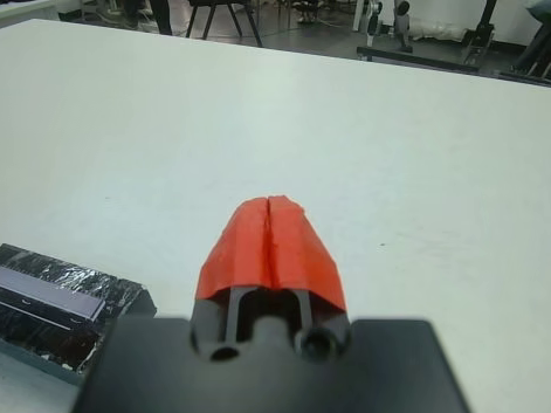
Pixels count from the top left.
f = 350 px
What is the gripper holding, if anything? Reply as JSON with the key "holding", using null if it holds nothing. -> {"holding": null}
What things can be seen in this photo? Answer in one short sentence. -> A gripper with red-orange tips, a white table, a shiny black object at the left edge, and chair legs and equipment on the floor behind.
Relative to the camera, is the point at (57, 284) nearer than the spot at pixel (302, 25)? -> yes
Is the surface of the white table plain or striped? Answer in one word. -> Plain
